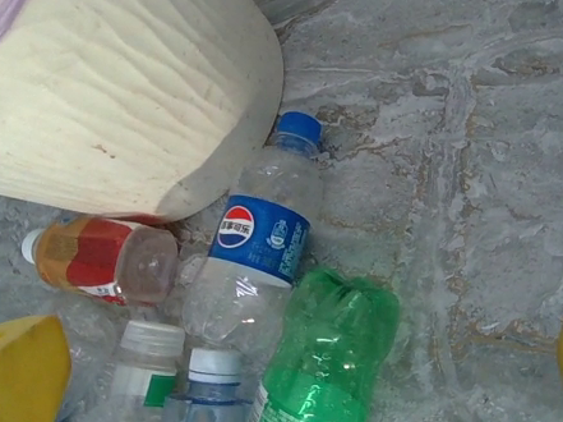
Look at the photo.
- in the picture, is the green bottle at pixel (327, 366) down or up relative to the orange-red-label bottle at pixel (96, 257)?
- down
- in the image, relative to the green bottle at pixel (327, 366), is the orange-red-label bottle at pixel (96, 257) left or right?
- left
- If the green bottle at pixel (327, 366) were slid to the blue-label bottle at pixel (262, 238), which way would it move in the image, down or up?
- up
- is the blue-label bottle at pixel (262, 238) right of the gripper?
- nope
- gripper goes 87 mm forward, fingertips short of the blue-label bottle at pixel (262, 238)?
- yep
